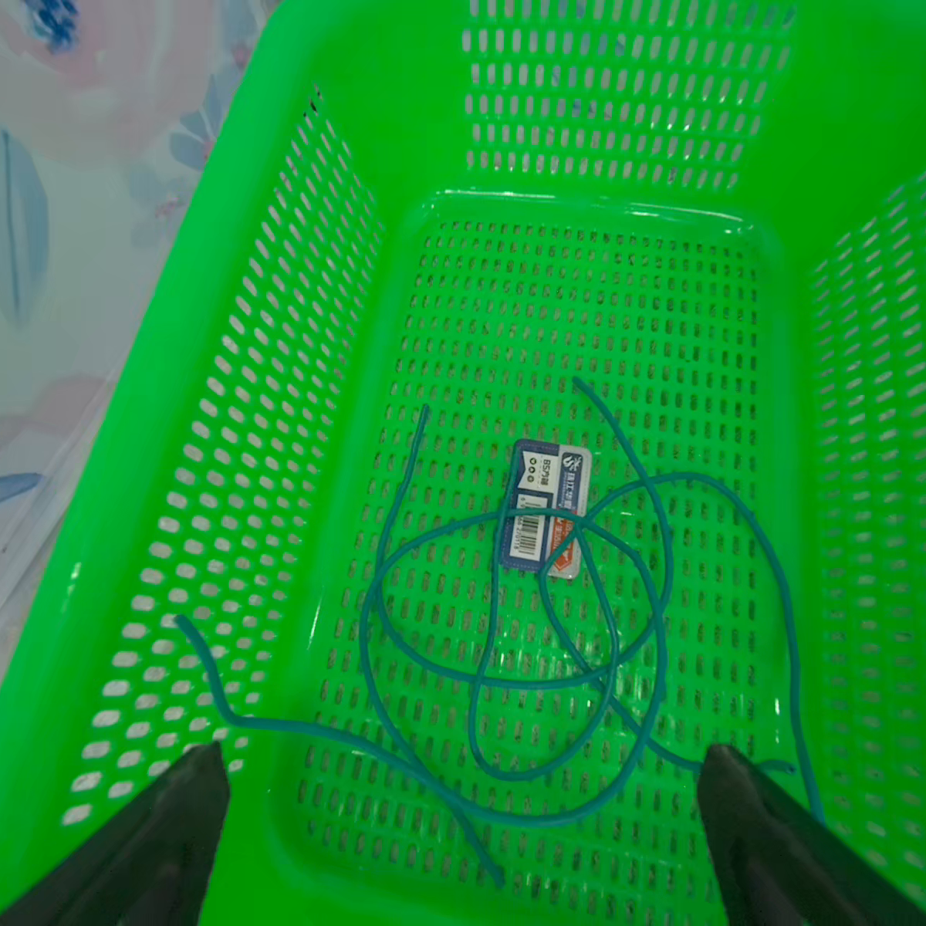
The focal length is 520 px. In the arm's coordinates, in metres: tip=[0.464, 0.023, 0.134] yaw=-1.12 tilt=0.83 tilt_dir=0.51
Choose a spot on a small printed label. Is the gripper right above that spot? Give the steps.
Small printed label: at (555, 468)
Where the gripper would land: (486, 719)
Offset right in the picture: about 0.032 m
Offset up in the picture: about 0.097 m
Picture right, in the arm's axes = (cos(yaw), sin(yaw)) = (cos(-1.12), sin(-1.12)) = (0.436, -0.900)
Picture up, in the arm's axes = (-sin(yaw), cos(yaw)) = (0.900, 0.436)
Move = offset right * picture right + offset up * picture up = 0.032 * (0.436, -0.900) + 0.097 * (0.900, 0.436) = (0.101, 0.013) m
Target = tip + move = (0.464, 0.023) + (0.101, 0.013) = (0.565, 0.036) m
Length of the move = sqrt(0.101^2 + 0.013^2) = 0.102 m
Lined up (within 0.02 m)? 0.102 >= 0.02, so no
